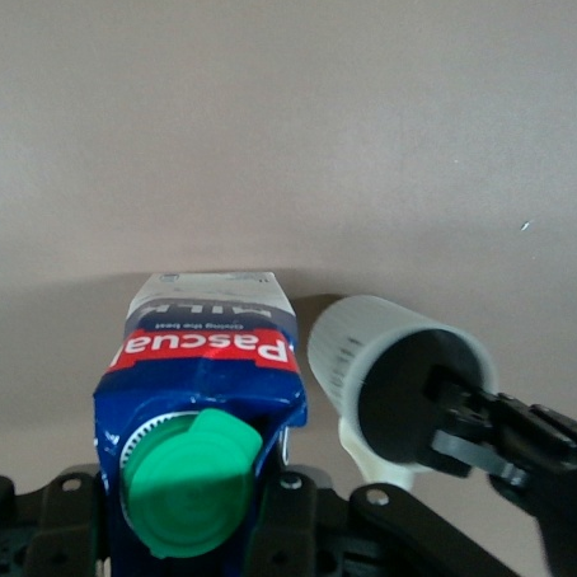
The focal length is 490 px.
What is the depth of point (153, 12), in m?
0.32
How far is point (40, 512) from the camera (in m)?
0.11
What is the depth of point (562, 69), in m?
0.36
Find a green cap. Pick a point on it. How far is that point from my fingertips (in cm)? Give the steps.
Where the fingertips would meet: pixel (208, 463), depth: about 16.4 cm
Green cap: pixel (192, 479), depth: about 11.0 cm
Forward = object depth - fingertip depth = 11.0 - 16.4 = -5.4 cm
Right of the fingertips: about 0.0 cm
Down from the fingertips: about -1.7 cm
Straight-line distance = sqrt(forward^2 + right^2 + down^2) = sqrt((-5.4)^2 + 0.0^2 + (-1.7)^2) = 5.7 cm
